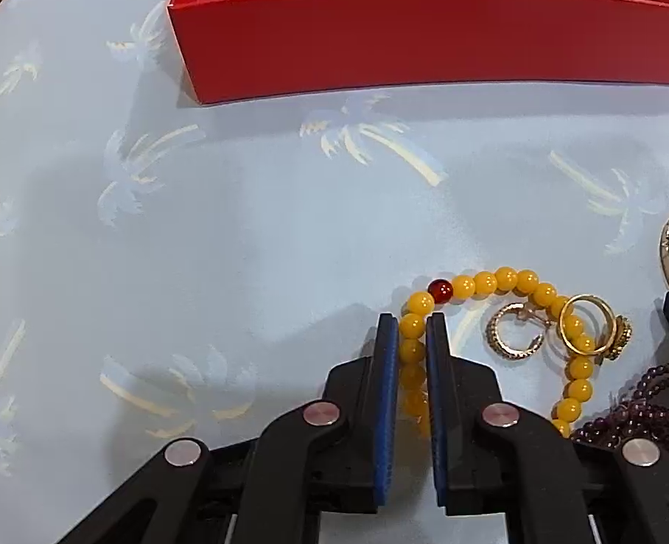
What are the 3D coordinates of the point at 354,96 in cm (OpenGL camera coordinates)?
(0.6, 6.8, -16.8)

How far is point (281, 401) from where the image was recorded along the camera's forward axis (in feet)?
0.418

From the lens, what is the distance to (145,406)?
0.417 ft

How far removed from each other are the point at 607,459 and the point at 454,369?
0.040 meters

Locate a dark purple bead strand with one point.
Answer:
(653,405)

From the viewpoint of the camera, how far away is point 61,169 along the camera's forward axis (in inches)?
6.37

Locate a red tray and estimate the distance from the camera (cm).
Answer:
(440, 43), 14.8 cm

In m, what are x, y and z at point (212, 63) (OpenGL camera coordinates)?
(-0.047, 0.074, -0.149)

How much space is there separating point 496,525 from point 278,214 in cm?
11.9

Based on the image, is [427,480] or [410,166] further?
[410,166]

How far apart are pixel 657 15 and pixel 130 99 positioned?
0.230m

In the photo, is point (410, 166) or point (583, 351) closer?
point (583, 351)

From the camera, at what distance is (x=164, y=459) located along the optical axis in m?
0.072

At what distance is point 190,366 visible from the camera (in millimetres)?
132

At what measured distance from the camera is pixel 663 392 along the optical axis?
0.118 meters

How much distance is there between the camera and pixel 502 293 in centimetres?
13.6

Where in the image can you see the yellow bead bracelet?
(514, 281)

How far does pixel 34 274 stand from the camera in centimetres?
14.4

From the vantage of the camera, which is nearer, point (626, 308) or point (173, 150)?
point (626, 308)

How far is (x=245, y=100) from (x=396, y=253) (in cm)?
8.8
